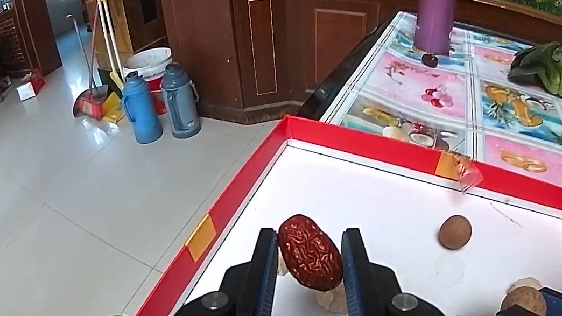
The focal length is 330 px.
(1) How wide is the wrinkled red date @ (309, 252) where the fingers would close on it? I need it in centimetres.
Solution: 1.8 cm.
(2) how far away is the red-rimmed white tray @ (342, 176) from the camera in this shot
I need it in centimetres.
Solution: 24.8 cm.
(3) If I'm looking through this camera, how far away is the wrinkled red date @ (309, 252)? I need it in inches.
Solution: 4.3 in.
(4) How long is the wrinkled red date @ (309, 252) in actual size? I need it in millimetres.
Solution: 30 mm.
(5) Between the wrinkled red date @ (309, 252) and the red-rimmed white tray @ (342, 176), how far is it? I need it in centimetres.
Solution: 14.1 cm.
